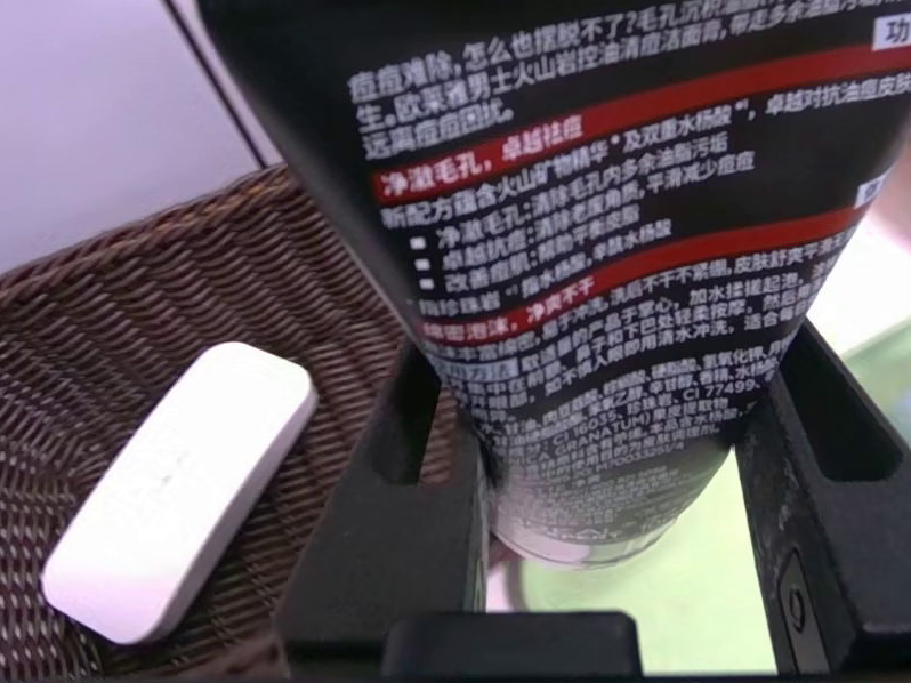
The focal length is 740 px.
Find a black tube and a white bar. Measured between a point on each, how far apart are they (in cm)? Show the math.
Black tube: at (612, 210), depth ≈ 7.6 cm
White bar: at (178, 488), depth ≈ 30.4 cm
Gap across the image ≈ 18.4 cm
Depth gap = 30.4 - 7.6 = 22.8 cm
Straight-line distance = √(gap across the image² + depth gap²) = √(18.4² + 22.8²) = 29.3 cm
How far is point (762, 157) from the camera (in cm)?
7.4
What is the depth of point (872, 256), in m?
0.403
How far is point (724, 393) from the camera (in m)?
0.113
